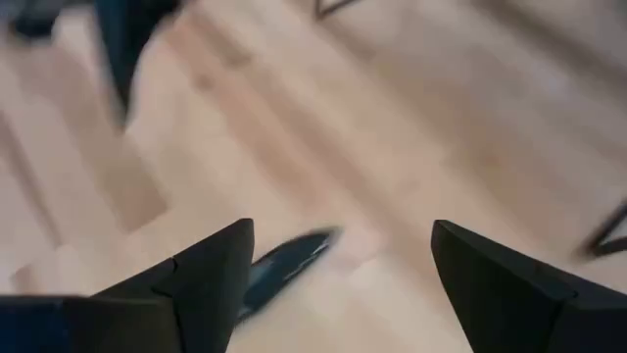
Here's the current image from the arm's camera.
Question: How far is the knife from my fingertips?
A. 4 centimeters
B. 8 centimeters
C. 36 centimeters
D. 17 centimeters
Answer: D

